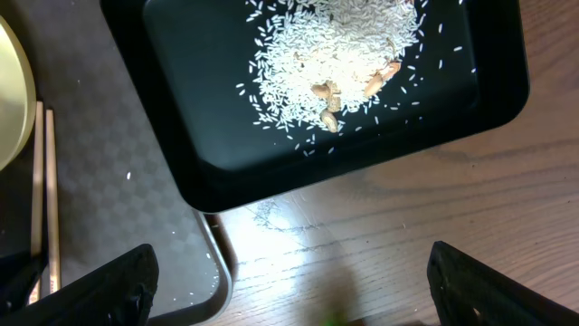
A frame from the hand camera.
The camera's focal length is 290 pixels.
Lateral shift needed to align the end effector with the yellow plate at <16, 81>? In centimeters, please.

22.2cm left

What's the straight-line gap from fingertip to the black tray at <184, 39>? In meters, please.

0.213m

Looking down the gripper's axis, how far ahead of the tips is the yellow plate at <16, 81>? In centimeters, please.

17.0cm

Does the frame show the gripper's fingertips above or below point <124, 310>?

above

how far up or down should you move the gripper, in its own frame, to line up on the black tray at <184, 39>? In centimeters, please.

6.3cm up

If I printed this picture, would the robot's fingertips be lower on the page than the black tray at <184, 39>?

yes

